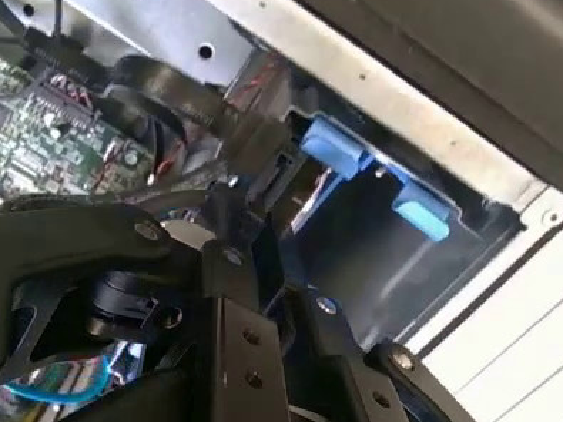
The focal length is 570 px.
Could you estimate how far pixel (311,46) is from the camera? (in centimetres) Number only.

13.4

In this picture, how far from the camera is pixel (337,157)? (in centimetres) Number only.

15.5

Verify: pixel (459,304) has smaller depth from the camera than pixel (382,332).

yes

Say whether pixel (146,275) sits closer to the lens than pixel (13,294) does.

no

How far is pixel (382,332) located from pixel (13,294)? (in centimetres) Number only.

13.6

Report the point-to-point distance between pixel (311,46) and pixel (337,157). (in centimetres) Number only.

3.2

